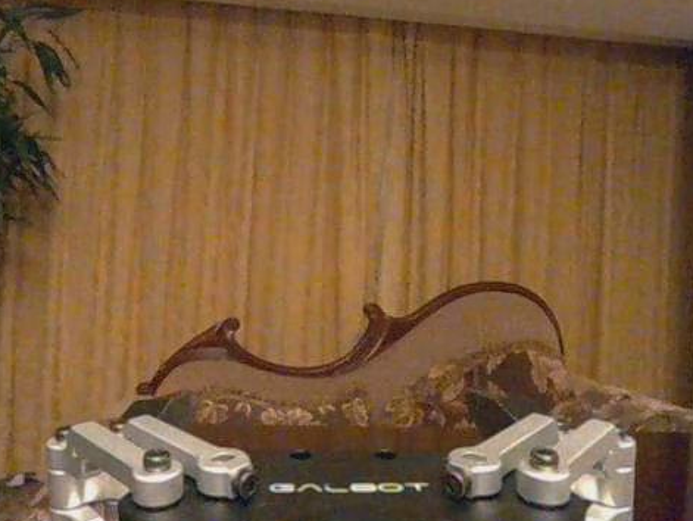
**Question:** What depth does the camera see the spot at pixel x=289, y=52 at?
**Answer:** 2.80 m or so.

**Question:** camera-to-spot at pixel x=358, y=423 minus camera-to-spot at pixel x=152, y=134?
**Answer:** Close to -0.62 m.

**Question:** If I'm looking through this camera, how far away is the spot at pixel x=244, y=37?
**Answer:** About 2.76 m from the camera.

